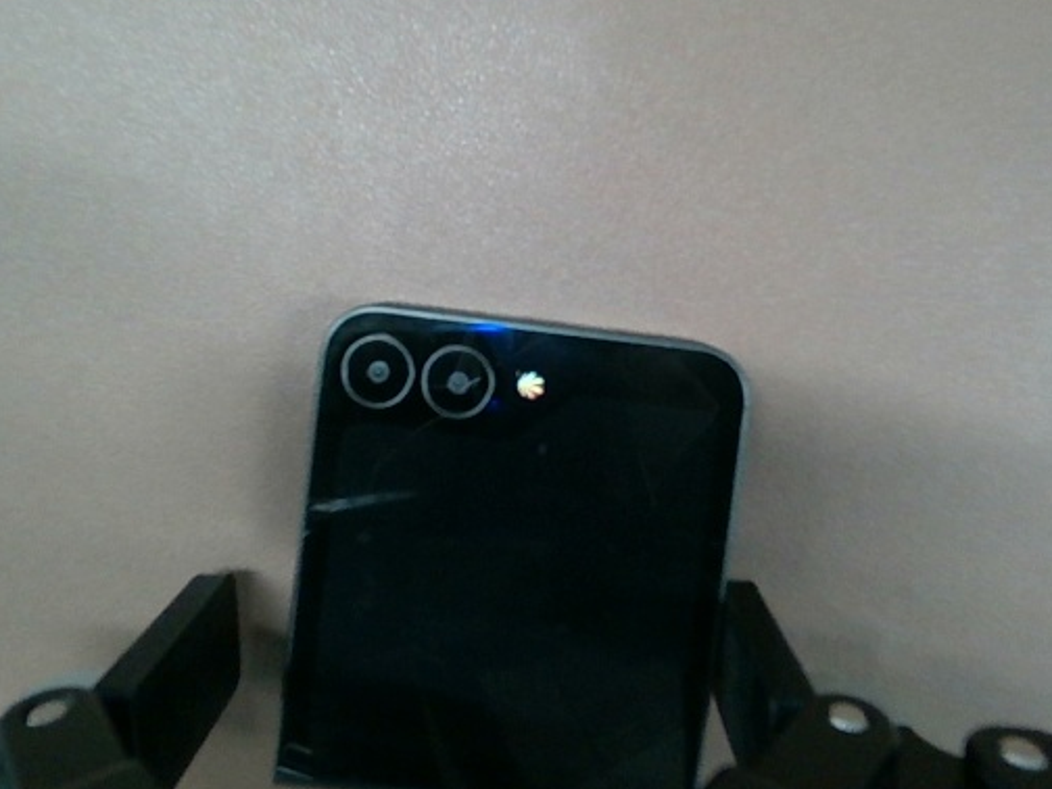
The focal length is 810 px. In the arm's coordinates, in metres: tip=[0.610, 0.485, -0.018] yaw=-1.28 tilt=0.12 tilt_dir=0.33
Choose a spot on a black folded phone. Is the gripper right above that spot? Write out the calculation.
Black folded phone: pixel (514, 556)
Spot straight below the gripper: (482, 599)
Error right in the picture: about 0.007 m
Error up in the picture: about 0.017 m
Picture right, in the arm's axes = (cos(yaw), sin(yaw)) = (cos(-1.28), sin(-1.28)) = (0.287, -0.958)
Picture up, in the arm's axes = (-sin(yaw), cos(yaw)) = (0.958, 0.287)
Move = error right * picture right + error up * picture up = 0.007 * (0.287, -0.958) + 0.017 * (0.958, 0.287) = (0.018, -0.002) m
Goal = tip + move = (0.610, 0.485) + (0.018, -0.002) = (0.628, 0.483) m
Distance to move = sqrt(0.018^2 + (-0.002)^2) = 0.018 m
Lined up (within 0.02 m)? 0.018 < 0.02, so yes
